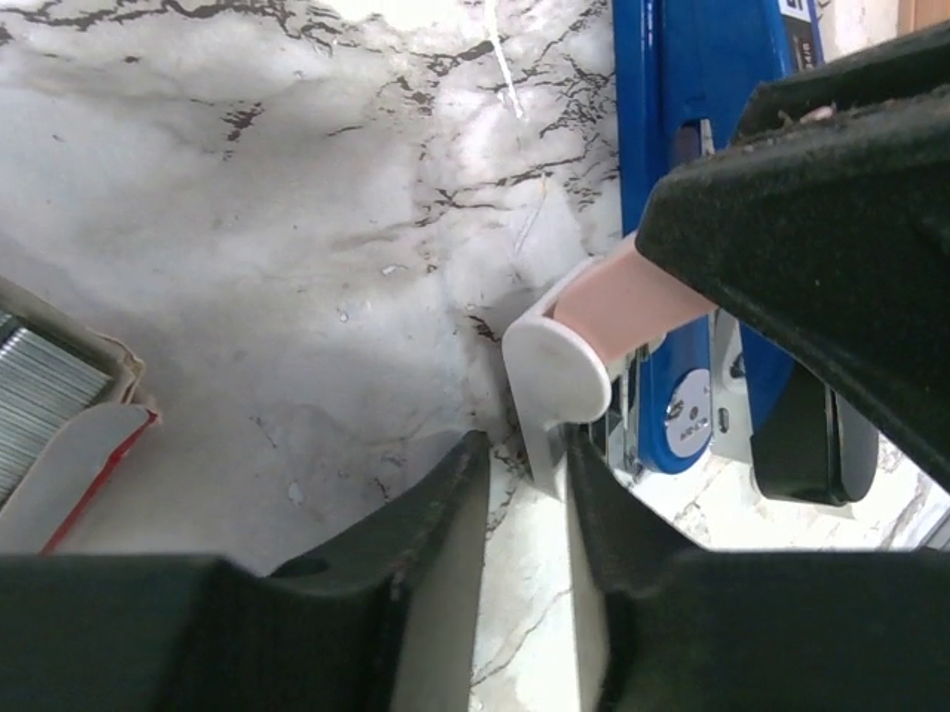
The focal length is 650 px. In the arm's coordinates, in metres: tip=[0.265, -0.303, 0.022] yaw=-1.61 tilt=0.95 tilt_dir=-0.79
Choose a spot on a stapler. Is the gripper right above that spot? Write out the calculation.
Stapler: at (732, 392)
Where the gripper would land: (525, 445)
Error right in the image ≈ 0.061 m
Error up in the image ≈ 0.003 m
Image right, in the arm's axes = (cos(yaw), sin(yaw)) = (cos(-1.61), sin(-1.61)) = (-0.039, -0.999)
Image up, in the arm's axes = (-sin(yaw), cos(yaw)) = (0.999, -0.039)
Move = error right × image right + error up × image up = 0.061 × (-0.039, -0.999) + 0.003 × (0.999, -0.039) = (0.001, -0.061) m
Goal = tip + move = (0.265, -0.303) + (0.001, -0.061) = (0.266, -0.364) m
Length of the move = √(0.001² + (-0.061)²) = 0.061 m
Lined up (within 0.02 m)? 0.061 ≥ 0.02, so no
